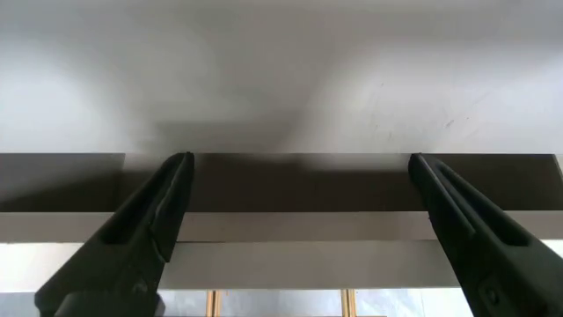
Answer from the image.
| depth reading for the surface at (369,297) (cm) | 57 |
